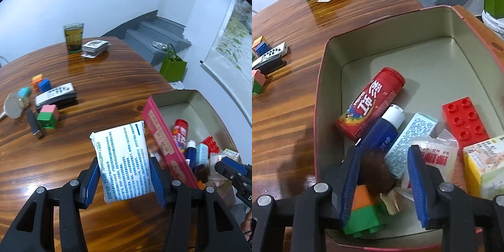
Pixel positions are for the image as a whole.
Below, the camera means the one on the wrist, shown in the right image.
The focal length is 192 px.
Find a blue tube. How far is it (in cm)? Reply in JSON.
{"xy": [386, 129], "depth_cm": 18.1}
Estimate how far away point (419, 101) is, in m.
0.22
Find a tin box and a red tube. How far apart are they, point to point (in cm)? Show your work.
Tin box: pixel (320, 89), depth ≈ 19.6 cm
Red tube: pixel (371, 101), depth ≈ 20.1 cm
Offset across the image ≈ 5.5 cm
Depth offset = 20.1 − 19.6 = 0.5 cm
Distance = √(offset across the image² + depth offset²) = √(5.5² + 0.5²) = 5.5 cm
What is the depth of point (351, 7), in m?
0.41
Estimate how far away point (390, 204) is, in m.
0.14
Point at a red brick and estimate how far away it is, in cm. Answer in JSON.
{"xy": [467, 120], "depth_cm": 17.0}
